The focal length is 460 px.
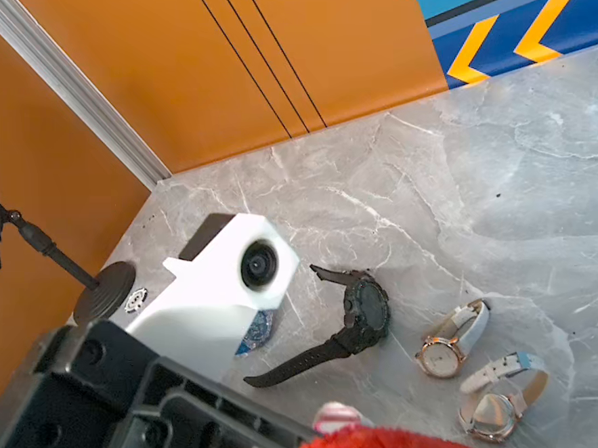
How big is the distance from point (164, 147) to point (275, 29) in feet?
1.236

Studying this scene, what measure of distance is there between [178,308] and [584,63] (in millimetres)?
495

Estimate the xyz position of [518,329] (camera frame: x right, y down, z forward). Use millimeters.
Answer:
(165, 74, 332)

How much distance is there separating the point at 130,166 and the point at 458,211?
70.7cm

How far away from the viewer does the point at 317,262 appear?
508 mm

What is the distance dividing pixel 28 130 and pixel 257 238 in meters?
0.759

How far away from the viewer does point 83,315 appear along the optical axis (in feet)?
2.308

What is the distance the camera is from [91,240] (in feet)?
2.788

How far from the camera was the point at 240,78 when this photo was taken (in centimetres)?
73.7

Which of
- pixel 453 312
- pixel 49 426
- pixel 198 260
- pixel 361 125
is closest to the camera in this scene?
pixel 49 426

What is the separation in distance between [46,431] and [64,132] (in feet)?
2.679

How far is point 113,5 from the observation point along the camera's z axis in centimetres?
72.1

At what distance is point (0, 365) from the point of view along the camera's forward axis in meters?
0.706

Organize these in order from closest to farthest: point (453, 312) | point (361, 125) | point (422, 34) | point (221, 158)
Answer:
point (453, 312)
point (422, 34)
point (361, 125)
point (221, 158)

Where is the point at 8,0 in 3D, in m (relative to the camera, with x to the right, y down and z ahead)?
(-0.469, -0.336, 0.772)

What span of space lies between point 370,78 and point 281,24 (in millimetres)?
141

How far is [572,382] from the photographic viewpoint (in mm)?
289

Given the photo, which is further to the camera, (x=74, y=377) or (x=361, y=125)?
(x=361, y=125)

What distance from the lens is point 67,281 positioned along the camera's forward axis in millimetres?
802

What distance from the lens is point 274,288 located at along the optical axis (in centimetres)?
20.1

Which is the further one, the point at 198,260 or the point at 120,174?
the point at 120,174

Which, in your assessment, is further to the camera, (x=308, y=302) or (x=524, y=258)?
(x=308, y=302)

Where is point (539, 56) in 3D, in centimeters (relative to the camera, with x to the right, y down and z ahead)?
(29.2, -18.8, 55.1)
